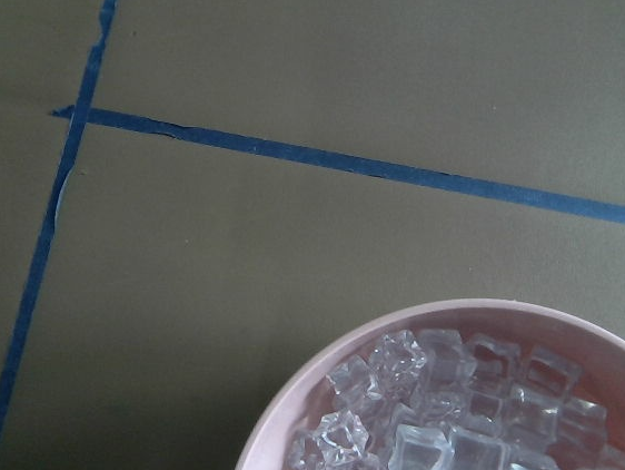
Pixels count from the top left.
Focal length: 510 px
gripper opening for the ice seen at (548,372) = 23 millimeters
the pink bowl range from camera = 218 millimeters
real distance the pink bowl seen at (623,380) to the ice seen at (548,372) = 32 millimeters
